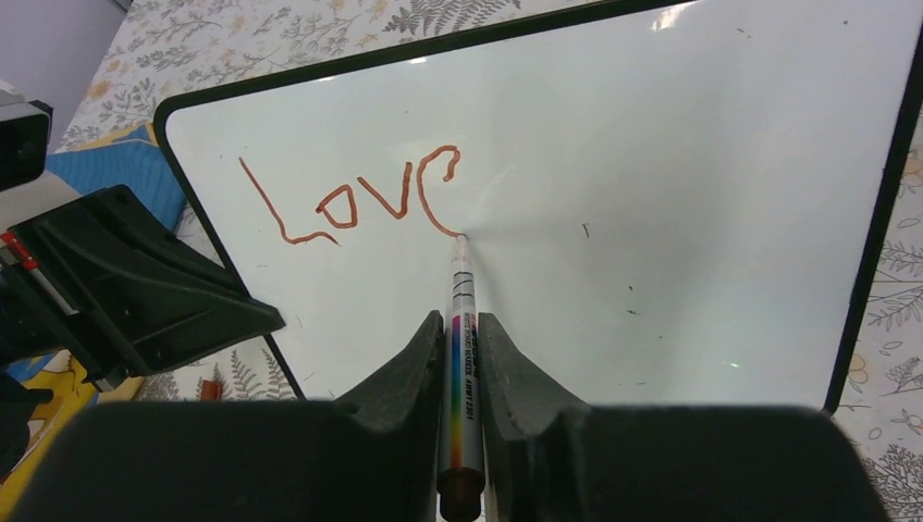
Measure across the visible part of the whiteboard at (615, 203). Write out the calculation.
Physical size ≈ 29.5 cm
Endpoints: (195, 203), (874, 203)
Size in the image = 874 - 195 = 679 px
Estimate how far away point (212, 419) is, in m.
0.033
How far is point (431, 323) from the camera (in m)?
0.132
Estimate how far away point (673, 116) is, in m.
0.176
